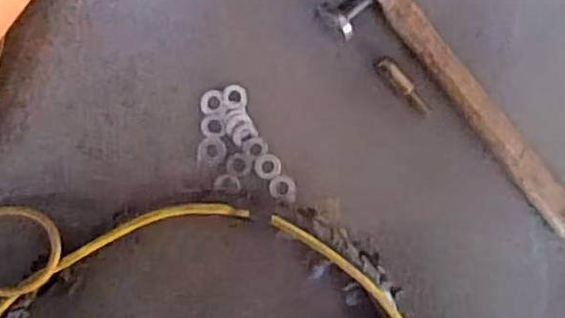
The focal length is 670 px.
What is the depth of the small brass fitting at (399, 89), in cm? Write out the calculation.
Endpoints: (378, 59), (427, 114)
Real size: about 6.7 cm
Size in the image = sqrt((427 - 378)^2 + (114 - 59)^2) = 74 px
Distance = focal length * real size / size in the image = 670 * 6.7 / 74 = 60.7 cm
